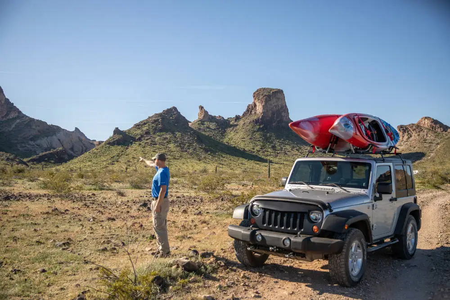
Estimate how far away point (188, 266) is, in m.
5.414
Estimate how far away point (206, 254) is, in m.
6.418
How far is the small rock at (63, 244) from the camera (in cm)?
759.4
